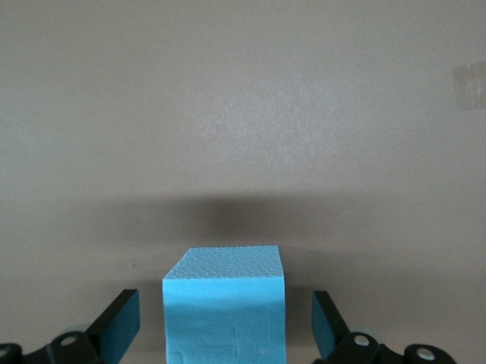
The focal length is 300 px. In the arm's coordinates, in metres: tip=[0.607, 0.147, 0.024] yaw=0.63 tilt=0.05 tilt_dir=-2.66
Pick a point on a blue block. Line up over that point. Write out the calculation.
Blue block: pixel (225, 292)
Going straight down, the gripper lands at: (226, 296)
Error right in the picture ≈ 0.004 m
Error up in the picture ≈ 0.018 m
Picture right, in the arm's axes = (cos(yaw), sin(yaw)) = (cos(0.63), sin(0.63)) = (0.808, 0.589)
Picture up, in the arm's axes = (-sin(yaw), cos(yaw)) = (-0.589, 0.808)
Move = error right × picture right + error up × picture up = 0.004 × (0.808, 0.589) + 0.018 × (-0.589, 0.808) = (-0.007, 0.017) m
Goal = tip + move = (0.607, 0.147) + (-0.007, 0.017) = (0.600, 0.164) m
Length of the move = √((-0.007)² + 0.017²) = 0.018 m
Lined up to begin with (within 0.02 m)? 0.018 < 0.02, so yes
